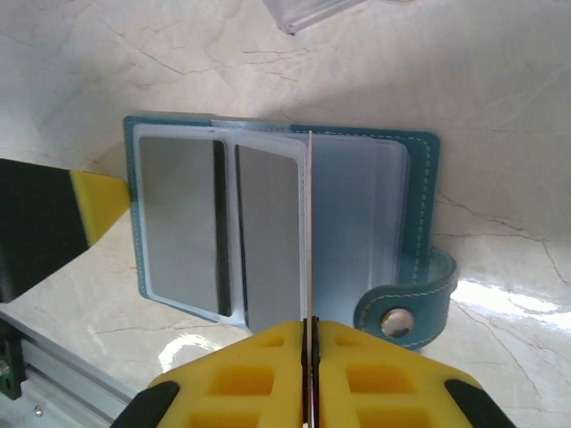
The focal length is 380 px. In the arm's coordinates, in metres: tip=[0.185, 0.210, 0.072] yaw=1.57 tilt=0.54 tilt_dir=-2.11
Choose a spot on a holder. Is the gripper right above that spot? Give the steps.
Holder: at (420, 207)
Where the gripper would land: (378, 264)
Offset right in the picture ≈ 0.013 m
Offset up in the picture ≈ 0.022 m
Picture right, in the arm's axes = (cos(yaw), sin(yaw)) = (cos(1.57), sin(1.57)) = (0.001, 1.000)
Picture up, in the arm's axes = (-sin(yaw), cos(yaw)) = (-1.000, 0.001)
Move = offset right × picture right + offset up × picture up = 0.013 × (0.001, 1.000) + 0.022 × (-1.000, 0.001) = (-0.022, 0.013) m
Goal = tip + move = (0.185, 0.210) + (-0.022, 0.013) = (0.163, 0.223) m
Distance to move = √((-0.022)² + 0.013²) = 0.026 m
Lined up (within 0.02 m)? 0.026 ≥ 0.02, so no
